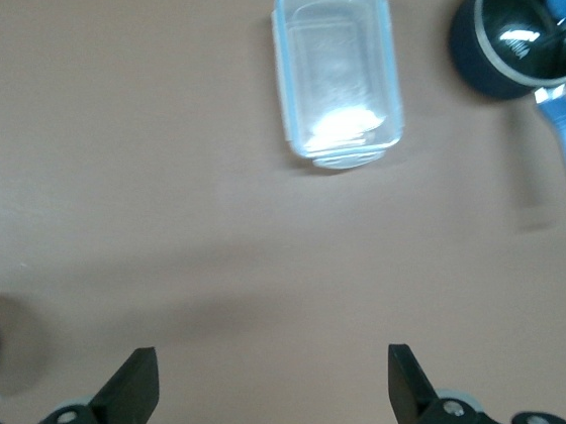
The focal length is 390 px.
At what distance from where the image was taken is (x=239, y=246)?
52.8 cm

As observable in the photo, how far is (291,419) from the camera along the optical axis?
53.9 cm

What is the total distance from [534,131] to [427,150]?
0.157 m

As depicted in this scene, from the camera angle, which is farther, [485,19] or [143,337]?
[143,337]

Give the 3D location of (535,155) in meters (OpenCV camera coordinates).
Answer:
(0.354, -0.079, 0.530)

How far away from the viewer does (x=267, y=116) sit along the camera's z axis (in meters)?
0.521

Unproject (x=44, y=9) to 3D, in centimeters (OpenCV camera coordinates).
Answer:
(-30.6, -26.1, 51.2)

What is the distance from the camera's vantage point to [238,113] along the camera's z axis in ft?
1.709

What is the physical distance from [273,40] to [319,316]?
37.6 centimetres

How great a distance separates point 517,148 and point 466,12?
0.197 meters

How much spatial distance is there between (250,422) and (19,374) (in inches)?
12.30

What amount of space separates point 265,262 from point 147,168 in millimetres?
200

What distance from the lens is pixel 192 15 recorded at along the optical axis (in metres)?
0.515

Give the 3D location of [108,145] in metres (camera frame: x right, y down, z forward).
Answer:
(-0.228, -0.087, 0.520)

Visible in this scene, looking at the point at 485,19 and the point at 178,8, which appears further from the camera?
the point at 178,8

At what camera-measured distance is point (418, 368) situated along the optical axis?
0.417 ft

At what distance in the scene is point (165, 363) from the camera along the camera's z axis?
0.532 metres

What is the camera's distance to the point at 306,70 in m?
0.479

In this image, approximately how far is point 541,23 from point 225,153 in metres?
0.425

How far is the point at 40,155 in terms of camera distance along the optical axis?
0.519 meters

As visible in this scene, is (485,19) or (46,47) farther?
(46,47)
